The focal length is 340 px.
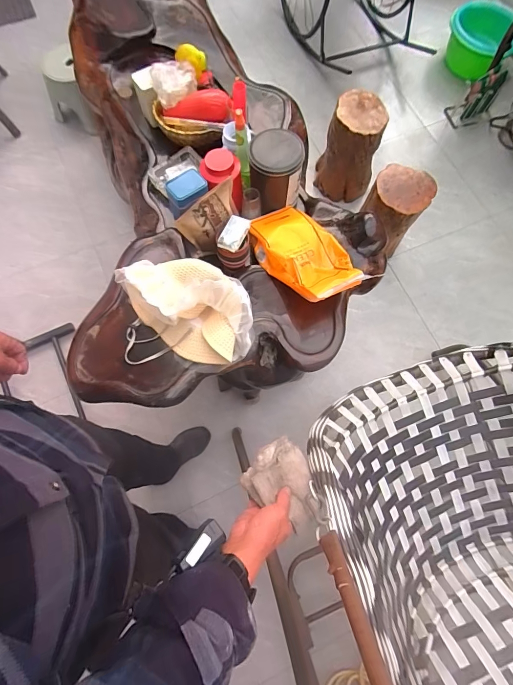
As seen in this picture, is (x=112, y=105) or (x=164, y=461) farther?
(x=112, y=105)

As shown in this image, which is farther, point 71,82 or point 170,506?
point 71,82

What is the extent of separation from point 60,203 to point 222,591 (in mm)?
1737

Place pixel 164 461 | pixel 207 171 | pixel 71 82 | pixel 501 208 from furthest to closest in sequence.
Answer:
pixel 501 208, pixel 71 82, pixel 164 461, pixel 207 171

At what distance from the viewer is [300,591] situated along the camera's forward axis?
1.14 metres

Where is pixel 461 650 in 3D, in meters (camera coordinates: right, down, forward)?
(0.425, 0.639, 0.698)

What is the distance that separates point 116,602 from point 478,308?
5.265 ft

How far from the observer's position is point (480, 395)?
826 millimetres

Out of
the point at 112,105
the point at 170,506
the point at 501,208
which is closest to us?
the point at 112,105

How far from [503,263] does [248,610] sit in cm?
174.0

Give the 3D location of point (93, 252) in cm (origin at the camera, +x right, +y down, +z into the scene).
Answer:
(-72.3, -40.0, 149.4)

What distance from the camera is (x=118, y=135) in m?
1.07

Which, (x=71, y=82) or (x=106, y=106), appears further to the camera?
(x=71, y=82)

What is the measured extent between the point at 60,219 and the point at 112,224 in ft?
0.88

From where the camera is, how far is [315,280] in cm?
73.3

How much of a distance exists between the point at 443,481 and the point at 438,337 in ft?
2.49

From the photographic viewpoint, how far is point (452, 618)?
2.444ft

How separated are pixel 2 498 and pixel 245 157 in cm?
86.3

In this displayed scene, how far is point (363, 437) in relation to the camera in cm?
77.7

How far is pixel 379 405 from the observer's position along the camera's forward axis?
0.83 meters

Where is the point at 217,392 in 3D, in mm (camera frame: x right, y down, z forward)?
(-156, 196, 1332)

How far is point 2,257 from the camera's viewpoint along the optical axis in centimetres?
148.7

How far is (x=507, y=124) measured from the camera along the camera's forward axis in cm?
172.0
